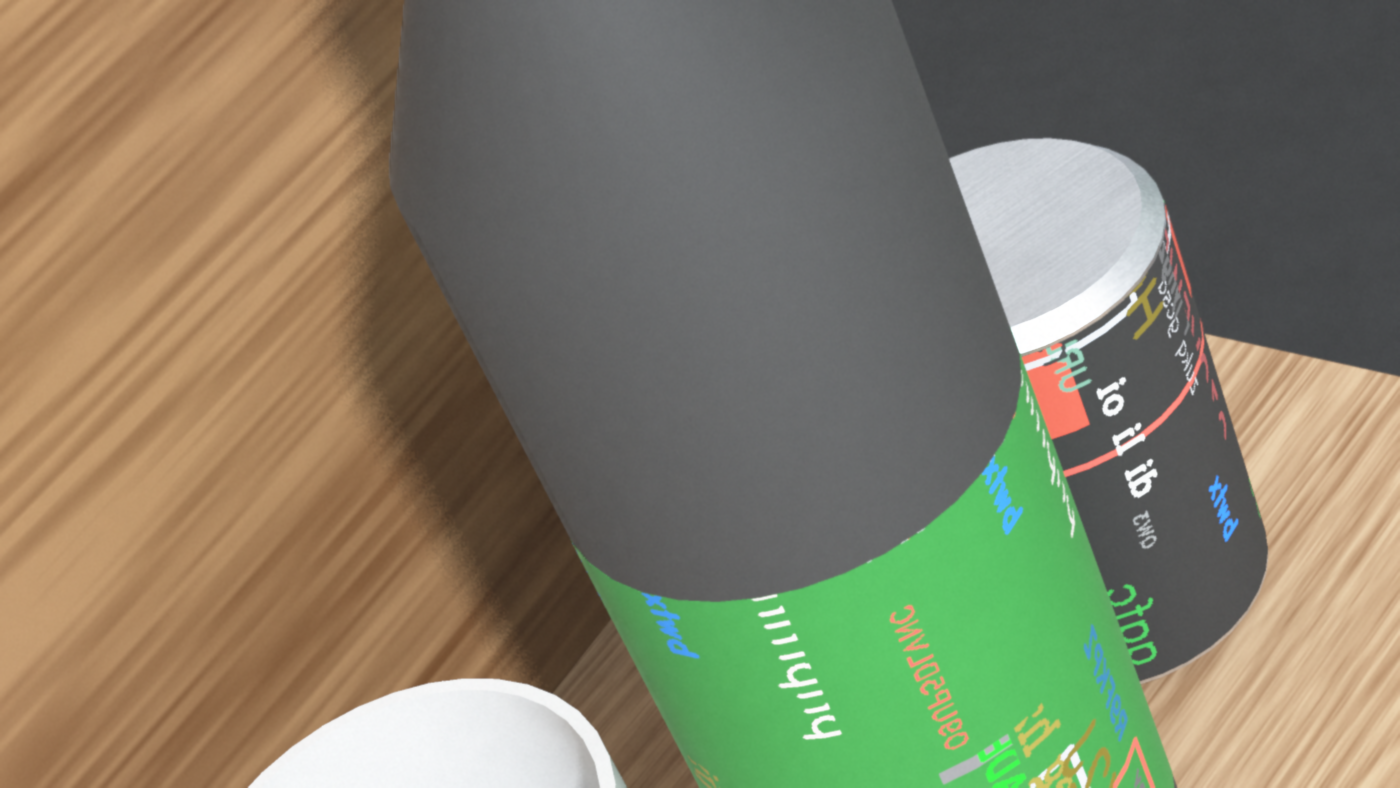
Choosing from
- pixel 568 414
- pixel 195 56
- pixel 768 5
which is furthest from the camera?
pixel 195 56

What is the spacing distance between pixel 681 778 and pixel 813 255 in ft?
0.86

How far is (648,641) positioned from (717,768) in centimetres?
3.4

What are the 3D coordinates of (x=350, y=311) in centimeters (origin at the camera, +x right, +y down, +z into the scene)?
(-7.9, -1.9, 63.8)

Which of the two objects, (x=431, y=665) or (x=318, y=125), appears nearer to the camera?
(x=318, y=125)

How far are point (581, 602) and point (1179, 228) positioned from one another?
1.61 meters

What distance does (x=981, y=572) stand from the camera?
48.9 centimetres

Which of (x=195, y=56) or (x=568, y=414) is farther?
(x=195, y=56)

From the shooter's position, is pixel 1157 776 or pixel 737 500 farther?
pixel 1157 776

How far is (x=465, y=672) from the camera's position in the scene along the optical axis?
0.69m

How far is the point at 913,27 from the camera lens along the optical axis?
2619mm

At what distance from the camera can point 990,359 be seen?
0.48 m

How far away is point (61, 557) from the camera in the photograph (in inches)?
23.02

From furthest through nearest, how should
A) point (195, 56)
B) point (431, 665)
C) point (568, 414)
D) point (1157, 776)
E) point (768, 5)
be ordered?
point (431, 665) > point (195, 56) > point (1157, 776) > point (568, 414) > point (768, 5)

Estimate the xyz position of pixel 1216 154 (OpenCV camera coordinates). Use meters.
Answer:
(0.424, -0.197, 2.319)

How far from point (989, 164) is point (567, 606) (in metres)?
0.17

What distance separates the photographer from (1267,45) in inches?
94.77

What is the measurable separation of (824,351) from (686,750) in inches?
4.37

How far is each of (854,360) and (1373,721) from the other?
0.711ft

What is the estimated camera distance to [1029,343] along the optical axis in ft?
1.90

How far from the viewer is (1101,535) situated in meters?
0.61

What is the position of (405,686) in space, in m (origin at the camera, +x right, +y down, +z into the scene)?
(-0.070, 0.069, 0.671)

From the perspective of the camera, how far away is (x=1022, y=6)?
2583mm
